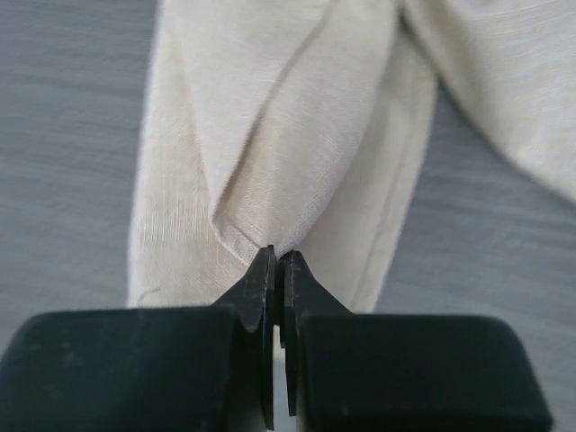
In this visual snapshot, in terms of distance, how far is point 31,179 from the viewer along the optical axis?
0.610 ft

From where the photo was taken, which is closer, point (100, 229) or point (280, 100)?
point (280, 100)

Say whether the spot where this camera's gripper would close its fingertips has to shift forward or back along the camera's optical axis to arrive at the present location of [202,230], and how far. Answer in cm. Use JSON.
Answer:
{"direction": "forward", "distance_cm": 2.0}

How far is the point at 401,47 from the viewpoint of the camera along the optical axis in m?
0.153

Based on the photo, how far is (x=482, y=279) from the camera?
6.10 inches

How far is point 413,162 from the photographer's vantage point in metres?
0.156

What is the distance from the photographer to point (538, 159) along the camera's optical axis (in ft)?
0.462

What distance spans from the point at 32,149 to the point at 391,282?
0.195 meters

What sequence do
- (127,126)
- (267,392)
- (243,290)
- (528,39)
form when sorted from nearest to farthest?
(267,392) → (243,290) → (528,39) → (127,126)

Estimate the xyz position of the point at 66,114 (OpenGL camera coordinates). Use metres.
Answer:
(-0.116, 0.052, -0.181)

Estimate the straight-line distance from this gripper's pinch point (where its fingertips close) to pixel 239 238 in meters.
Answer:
0.023

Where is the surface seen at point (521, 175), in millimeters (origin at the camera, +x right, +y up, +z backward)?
(100, 17, -151)

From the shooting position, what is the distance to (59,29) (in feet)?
0.588

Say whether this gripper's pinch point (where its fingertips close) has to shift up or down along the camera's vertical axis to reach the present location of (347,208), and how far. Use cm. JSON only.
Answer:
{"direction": "up", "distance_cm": 2.1}

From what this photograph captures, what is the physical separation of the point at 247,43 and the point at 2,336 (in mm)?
154

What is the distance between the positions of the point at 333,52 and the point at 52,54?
145 millimetres

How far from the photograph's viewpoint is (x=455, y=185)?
0.155 metres

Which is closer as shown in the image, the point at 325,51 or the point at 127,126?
the point at 325,51

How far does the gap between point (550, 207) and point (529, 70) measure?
58mm

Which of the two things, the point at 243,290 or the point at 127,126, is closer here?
the point at 243,290

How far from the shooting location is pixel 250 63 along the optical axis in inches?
6.22

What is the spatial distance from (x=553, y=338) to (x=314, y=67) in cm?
15.7

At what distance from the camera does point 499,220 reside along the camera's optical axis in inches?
6.02

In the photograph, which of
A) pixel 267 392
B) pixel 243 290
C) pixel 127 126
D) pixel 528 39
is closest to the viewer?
pixel 267 392

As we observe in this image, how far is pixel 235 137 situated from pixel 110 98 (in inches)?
2.87

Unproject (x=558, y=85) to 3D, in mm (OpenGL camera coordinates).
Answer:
(104, 50, -134)

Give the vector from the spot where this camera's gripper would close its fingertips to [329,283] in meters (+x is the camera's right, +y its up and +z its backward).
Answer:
(0.022, -0.013, -0.014)
